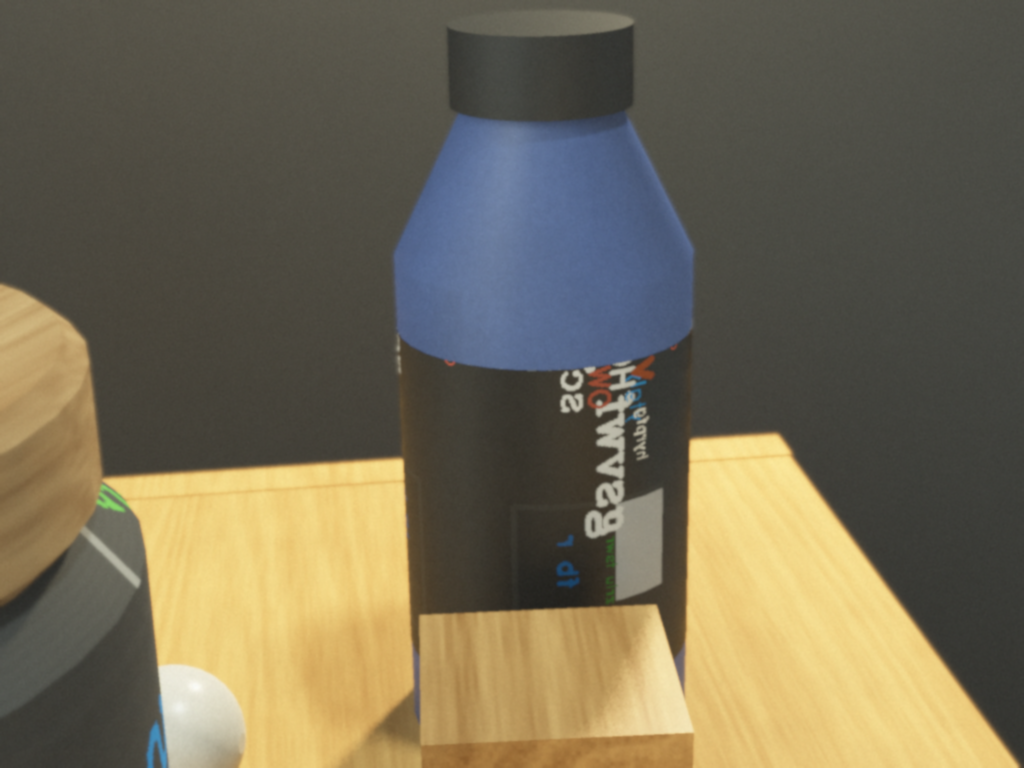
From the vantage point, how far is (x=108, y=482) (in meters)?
0.406

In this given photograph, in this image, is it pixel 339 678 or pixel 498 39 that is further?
pixel 339 678

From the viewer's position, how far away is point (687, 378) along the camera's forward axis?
277mm

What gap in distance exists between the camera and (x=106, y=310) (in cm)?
64.9

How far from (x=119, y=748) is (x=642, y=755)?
0.106 meters

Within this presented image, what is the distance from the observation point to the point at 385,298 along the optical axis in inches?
26.90

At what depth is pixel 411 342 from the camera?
271 mm

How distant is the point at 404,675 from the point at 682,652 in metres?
0.056

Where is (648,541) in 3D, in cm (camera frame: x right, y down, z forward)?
(2.3, 2.6, 27.6)

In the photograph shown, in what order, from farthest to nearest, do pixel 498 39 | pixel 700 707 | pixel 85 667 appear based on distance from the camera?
pixel 700 707, pixel 498 39, pixel 85 667

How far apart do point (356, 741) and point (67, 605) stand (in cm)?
16.9

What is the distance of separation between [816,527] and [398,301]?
0.141 meters

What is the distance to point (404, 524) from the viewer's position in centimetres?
38.1

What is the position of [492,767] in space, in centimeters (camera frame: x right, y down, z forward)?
(-0.3, 5.3, 22.7)

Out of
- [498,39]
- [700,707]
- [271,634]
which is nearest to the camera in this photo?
[498,39]

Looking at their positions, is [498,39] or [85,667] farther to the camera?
[498,39]

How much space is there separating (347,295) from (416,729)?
395 millimetres

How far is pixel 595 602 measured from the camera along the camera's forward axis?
0.899 feet

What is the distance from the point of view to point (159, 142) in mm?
634

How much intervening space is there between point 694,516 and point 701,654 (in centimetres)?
6.4

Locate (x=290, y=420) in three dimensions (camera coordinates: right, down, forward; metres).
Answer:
(-0.092, 0.015, 0.688)

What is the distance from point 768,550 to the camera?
1.196ft

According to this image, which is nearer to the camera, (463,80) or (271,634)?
(463,80)
